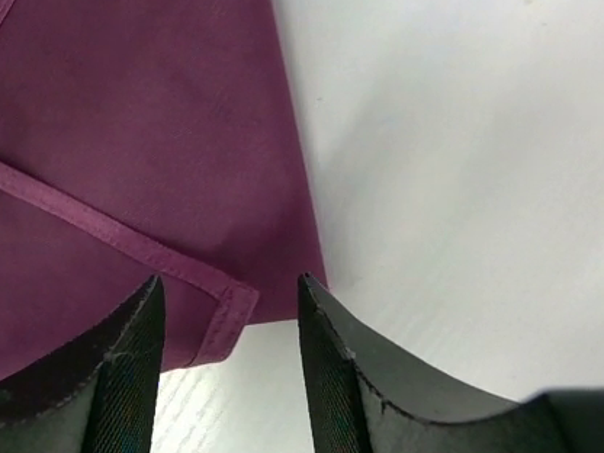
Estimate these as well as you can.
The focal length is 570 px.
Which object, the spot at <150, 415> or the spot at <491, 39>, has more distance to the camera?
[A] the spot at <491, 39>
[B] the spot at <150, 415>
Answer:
A
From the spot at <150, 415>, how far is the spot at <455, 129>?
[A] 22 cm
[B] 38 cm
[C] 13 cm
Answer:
C
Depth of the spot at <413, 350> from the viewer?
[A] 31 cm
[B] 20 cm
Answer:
B
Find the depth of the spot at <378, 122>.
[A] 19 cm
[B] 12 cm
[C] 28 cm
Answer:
A
